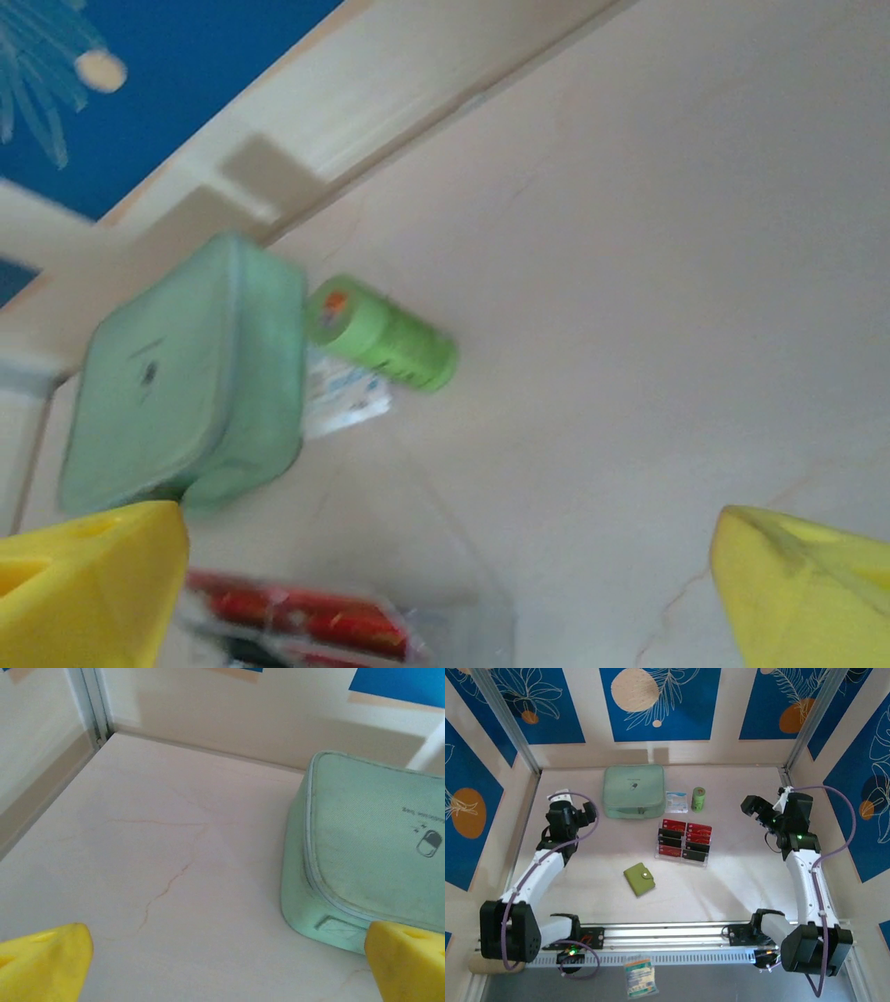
The gap from the gripper tips to the blurred red card at pixel (308, 621) is around 0.234 metres.
